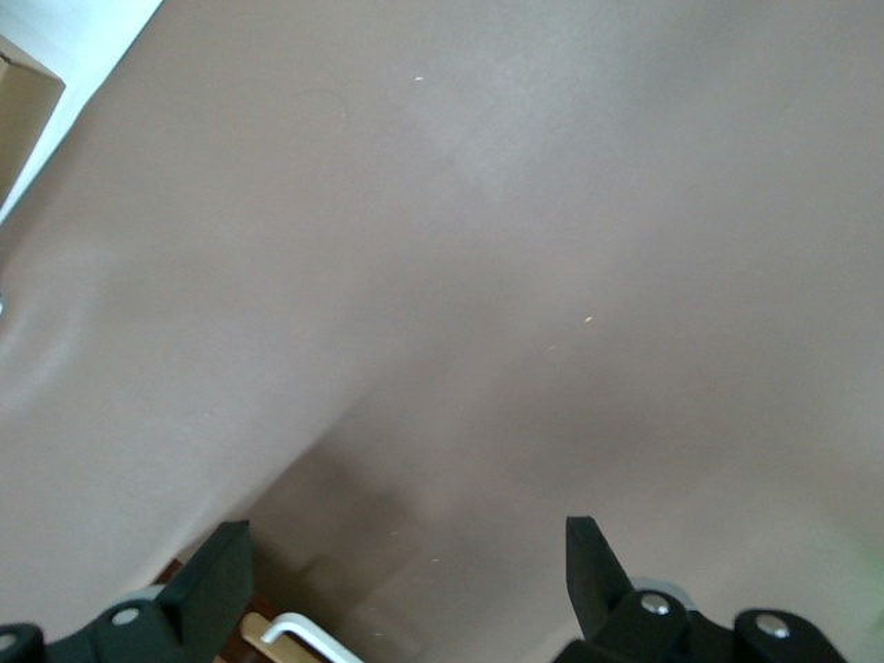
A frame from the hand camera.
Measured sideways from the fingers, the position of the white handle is 12 centimeters to the left.
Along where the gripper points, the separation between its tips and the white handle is 26 centimeters.
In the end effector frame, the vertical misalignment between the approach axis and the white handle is 21 centimeters down.
